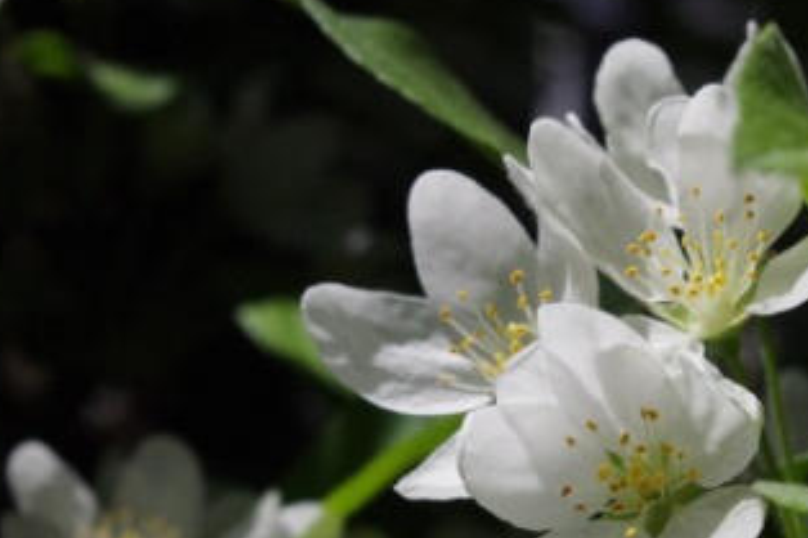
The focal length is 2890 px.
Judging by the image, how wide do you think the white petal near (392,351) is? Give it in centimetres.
around 1.2 cm
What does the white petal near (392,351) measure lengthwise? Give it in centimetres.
around 2.1 cm
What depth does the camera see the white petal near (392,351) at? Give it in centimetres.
around 30.1 cm
